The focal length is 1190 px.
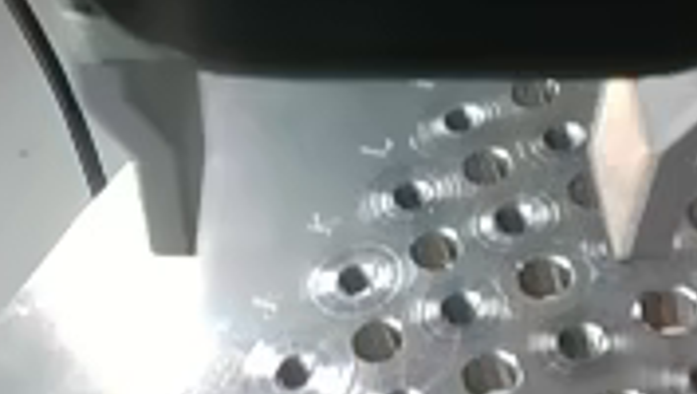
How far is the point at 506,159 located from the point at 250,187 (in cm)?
4.8

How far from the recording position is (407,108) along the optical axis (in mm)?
225

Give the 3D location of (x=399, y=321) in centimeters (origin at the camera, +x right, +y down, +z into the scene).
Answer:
(0.8, 2.0, 19.1)

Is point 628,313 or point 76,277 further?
point 76,277

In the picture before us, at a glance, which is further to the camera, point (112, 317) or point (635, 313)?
point (112, 317)

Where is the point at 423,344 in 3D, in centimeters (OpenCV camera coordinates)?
(1.2, 2.3, 18.6)

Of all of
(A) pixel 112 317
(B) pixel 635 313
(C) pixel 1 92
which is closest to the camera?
(B) pixel 635 313

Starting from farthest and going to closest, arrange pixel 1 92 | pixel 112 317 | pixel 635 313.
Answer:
pixel 1 92, pixel 112 317, pixel 635 313

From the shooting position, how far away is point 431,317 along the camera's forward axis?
0.621 ft

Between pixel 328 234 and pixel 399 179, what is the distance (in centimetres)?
1.7

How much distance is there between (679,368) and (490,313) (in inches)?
1.18

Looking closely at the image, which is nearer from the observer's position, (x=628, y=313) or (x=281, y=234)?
(x=628, y=313)

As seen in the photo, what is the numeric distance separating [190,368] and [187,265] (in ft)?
0.075

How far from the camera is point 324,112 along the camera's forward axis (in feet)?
0.758

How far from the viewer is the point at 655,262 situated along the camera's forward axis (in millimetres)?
185

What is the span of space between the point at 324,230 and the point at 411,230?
0.016 meters

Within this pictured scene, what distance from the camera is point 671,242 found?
0.184 metres

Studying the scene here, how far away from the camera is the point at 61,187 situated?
1.319m

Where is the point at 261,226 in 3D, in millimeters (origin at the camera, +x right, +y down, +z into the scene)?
(-16, 5, 214)

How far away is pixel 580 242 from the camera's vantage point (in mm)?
191

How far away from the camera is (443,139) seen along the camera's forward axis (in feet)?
0.712

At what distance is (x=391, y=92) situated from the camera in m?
0.230
